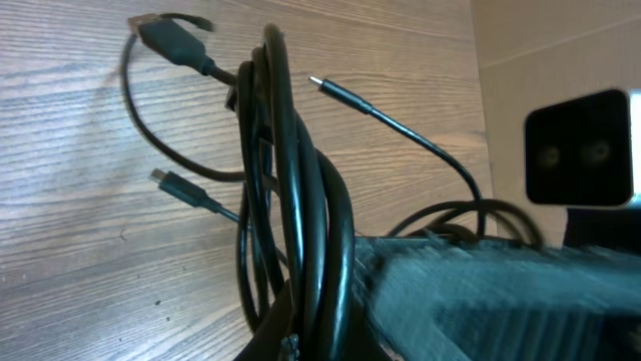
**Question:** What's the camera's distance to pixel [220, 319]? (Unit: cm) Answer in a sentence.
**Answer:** The estimated depth of pixel [220, 319] from the camera is 38.0cm.

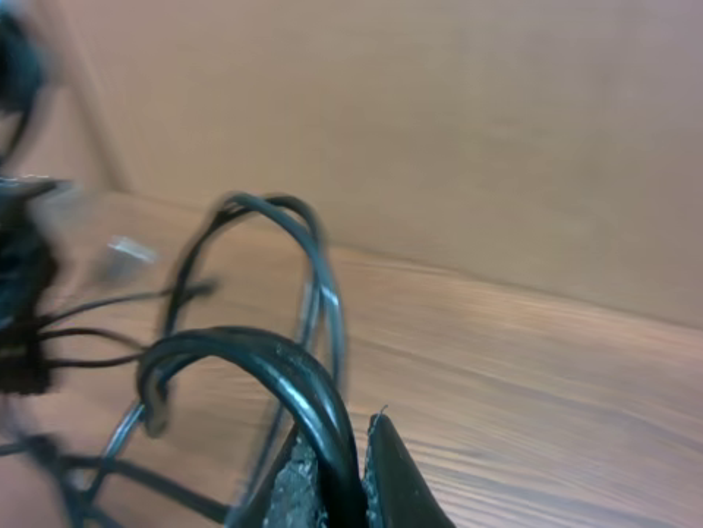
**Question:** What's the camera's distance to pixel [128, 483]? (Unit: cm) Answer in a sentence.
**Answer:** The estimated depth of pixel [128, 483] from the camera is 49.0cm.

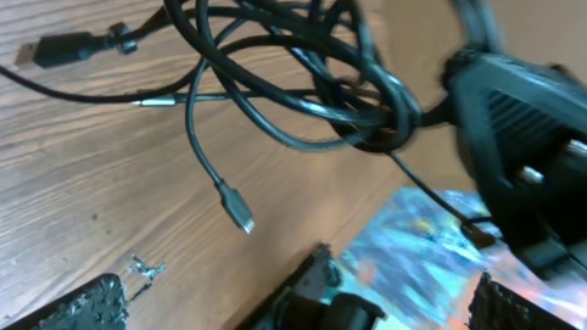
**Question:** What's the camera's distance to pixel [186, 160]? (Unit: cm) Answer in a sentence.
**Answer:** The estimated depth of pixel [186, 160] from the camera is 47.0cm.

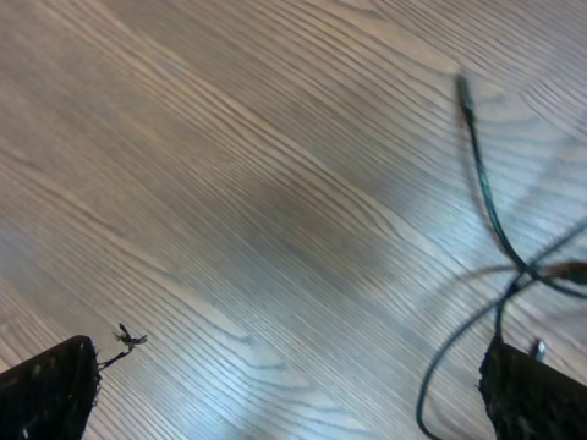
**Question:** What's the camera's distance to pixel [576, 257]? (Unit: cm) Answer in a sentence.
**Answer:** The estimated depth of pixel [576, 257] from the camera is 29.8cm.

